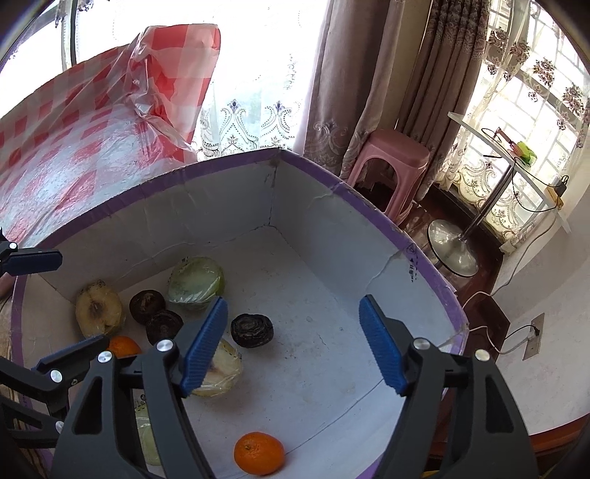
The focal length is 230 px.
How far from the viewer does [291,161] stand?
217mm

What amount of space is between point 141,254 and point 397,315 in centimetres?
26.3

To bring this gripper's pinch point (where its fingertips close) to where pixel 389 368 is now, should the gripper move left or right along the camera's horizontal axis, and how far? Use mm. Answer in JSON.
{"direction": "right", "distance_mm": 35}

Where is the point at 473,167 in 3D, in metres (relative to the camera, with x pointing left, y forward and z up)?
(-1.195, 1.106, 0.498)

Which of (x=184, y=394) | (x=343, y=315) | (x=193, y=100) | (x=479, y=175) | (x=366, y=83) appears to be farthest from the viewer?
(x=479, y=175)

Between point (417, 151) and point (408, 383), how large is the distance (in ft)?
3.432

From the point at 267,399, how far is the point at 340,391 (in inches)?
2.75

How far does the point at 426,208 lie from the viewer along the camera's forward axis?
1.409m

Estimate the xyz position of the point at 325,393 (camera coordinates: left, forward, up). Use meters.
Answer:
(-0.029, 0.180, -0.144)

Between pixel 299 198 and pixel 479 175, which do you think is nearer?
pixel 299 198

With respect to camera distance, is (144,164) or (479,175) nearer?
(144,164)

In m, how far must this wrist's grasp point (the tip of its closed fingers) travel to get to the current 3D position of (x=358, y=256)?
0.100

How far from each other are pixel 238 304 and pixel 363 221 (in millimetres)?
150

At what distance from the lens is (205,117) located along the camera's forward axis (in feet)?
2.742

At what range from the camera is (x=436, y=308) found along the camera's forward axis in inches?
5.64

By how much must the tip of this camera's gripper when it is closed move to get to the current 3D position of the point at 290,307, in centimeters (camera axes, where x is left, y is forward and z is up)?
(0.5, 10.5, -3.3)

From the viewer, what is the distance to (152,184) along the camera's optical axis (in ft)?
0.552

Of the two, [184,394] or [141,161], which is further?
[141,161]

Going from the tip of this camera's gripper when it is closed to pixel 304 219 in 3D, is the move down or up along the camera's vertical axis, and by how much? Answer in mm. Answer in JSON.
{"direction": "up", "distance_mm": 62}

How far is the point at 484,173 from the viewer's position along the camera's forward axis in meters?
1.048

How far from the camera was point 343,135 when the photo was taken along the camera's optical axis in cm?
92.6

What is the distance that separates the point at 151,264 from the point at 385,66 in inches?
36.23

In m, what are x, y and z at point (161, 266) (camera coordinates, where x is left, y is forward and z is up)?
(0.155, 0.232, -0.029)

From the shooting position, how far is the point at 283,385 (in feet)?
0.595

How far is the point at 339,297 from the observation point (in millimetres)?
243

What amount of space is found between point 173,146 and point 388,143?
897 mm

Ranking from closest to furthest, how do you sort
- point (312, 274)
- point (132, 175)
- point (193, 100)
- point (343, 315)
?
point (132, 175) → point (343, 315) → point (312, 274) → point (193, 100)
